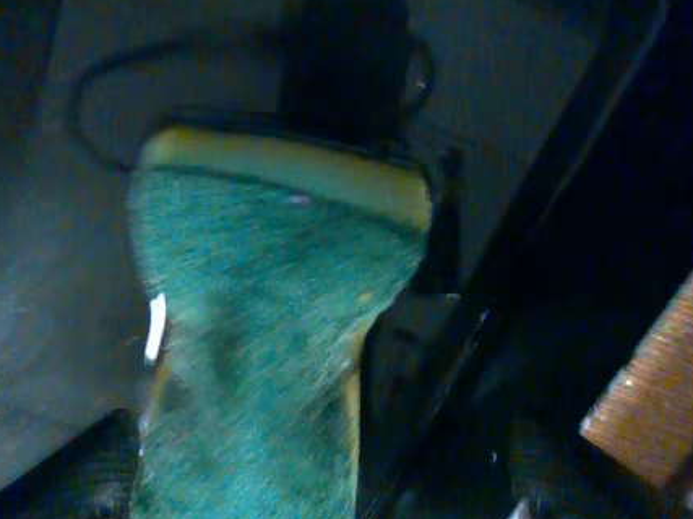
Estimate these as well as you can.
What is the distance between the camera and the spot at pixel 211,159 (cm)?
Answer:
9.6 cm
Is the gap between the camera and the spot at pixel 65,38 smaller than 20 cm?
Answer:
Yep
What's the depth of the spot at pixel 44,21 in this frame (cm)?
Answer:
11.3 cm
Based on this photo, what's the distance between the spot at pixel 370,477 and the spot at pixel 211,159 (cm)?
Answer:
10.9 cm
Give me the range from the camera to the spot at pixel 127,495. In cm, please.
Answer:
10.0 cm
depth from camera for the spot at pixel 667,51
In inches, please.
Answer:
4.5 in
